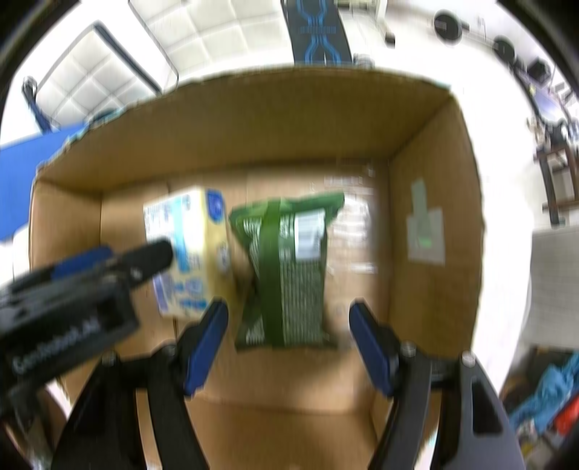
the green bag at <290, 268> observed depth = 4.4 inches
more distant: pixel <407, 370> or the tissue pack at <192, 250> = the tissue pack at <192, 250>
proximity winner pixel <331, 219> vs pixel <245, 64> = pixel <331, 219>
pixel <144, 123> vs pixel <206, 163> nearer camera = pixel <144, 123>
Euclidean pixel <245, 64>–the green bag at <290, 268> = 25.7 inches
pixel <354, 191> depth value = 6.0 inches
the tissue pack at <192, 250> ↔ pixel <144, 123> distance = 3.0 inches
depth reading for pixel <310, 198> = 5.1 inches
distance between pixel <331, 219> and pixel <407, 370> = 3.2 inches
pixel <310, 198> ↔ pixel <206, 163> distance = 3.3 inches
